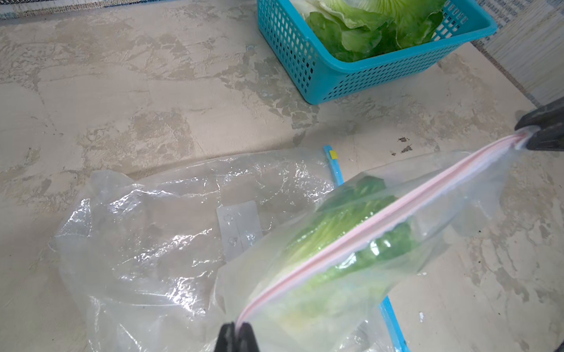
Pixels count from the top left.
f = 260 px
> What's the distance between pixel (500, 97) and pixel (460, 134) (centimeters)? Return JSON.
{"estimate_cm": 16.9}
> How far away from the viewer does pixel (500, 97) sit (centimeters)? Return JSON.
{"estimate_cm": 60.9}
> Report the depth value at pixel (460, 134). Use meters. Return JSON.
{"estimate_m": 0.521}
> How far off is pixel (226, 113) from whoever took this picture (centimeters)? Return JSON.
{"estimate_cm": 38.4}
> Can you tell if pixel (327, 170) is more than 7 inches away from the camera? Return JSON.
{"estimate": true}
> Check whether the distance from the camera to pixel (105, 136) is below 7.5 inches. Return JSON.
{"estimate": false}
